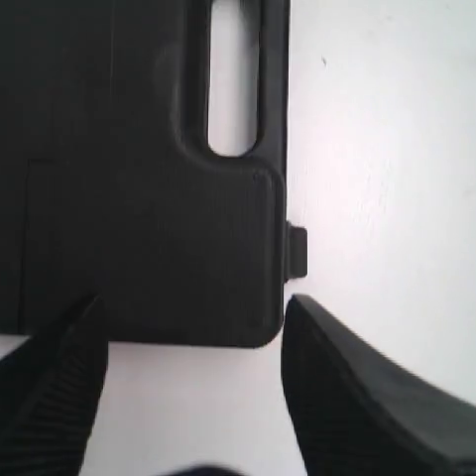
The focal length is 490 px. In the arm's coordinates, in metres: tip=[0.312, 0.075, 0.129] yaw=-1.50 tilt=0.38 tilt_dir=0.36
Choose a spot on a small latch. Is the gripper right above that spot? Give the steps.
Small latch: pixel (298, 253)
Where the gripper would land: (211, 299)
Error right in the picture ≈ 0.042 m
Error up in the picture ≈ 0.018 m
Picture right, in the arm's axes = (cos(yaw), sin(yaw)) = (cos(-1.50), sin(-1.50)) = (0.071, -0.997)
Picture up, in the arm's axes = (-sin(yaw), cos(yaw)) = (0.997, 0.071)
Move = error right * picture right + error up * picture up = 0.042 * (0.071, -0.997) + 0.018 * (0.997, 0.071) = (0.021, -0.041) m
Goal = tip + move = (0.312, 0.075) + (0.021, -0.041) = (0.333, 0.034) m
Distance to move = sqrt(0.021^2 + (-0.041)^2) = 0.046 m
Lined up (within 0.02 m)? 0.046 >= 0.02, so no
